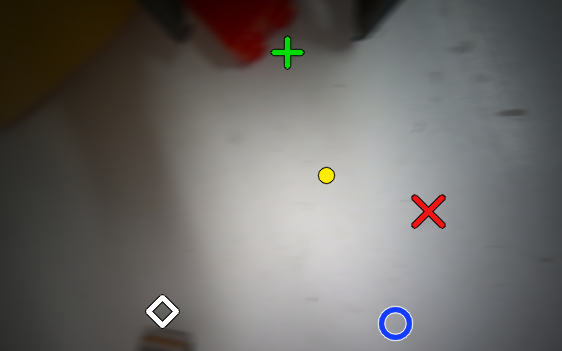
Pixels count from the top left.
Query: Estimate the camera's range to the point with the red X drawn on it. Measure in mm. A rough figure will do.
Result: 99 mm.
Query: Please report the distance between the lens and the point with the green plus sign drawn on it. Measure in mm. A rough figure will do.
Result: 104 mm.
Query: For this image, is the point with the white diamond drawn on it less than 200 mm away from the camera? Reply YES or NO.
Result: YES.
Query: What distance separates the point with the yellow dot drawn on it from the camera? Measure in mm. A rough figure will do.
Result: 103 mm.
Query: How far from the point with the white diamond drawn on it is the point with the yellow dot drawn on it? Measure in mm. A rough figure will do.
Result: 97 mm.
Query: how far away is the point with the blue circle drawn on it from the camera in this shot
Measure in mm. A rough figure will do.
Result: 103 mm.
